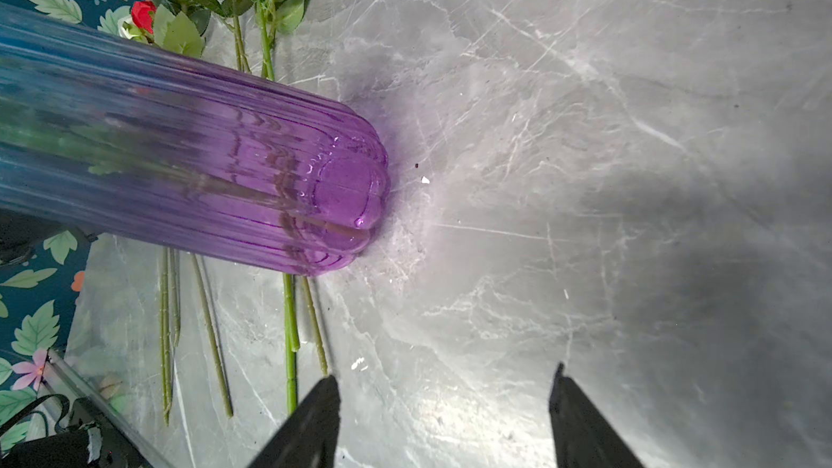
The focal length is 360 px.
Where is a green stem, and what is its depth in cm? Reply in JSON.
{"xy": [313, 316], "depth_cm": 24.8}
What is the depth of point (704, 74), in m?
0.147
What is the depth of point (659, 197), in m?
0.148
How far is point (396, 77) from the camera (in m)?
0.248
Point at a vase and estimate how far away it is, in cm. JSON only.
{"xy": [65, 124], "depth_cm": 13.9}
